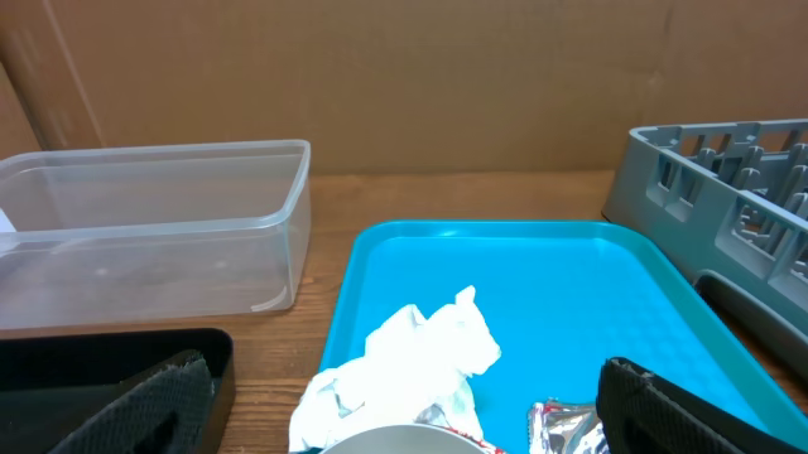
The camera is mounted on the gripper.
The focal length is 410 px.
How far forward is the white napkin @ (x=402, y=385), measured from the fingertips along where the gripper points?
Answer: Approximately 4.1 inches
